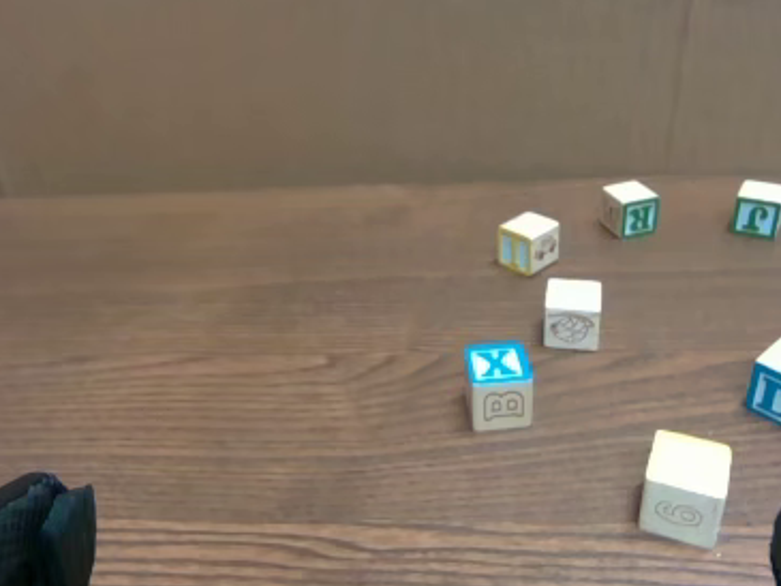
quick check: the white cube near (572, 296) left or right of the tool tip right
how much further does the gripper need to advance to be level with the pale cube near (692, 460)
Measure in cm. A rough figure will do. 15 centimeters
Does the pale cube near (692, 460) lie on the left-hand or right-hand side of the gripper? right
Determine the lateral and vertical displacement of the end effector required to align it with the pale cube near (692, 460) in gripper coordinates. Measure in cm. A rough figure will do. right 12 centimeters / down 12 centimeters
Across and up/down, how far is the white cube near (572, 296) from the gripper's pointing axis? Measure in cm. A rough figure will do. right 9 centimeters / down 11 centimeters
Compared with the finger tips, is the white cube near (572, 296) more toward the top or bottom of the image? top
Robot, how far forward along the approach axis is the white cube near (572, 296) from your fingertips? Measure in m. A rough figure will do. 0.27 meters
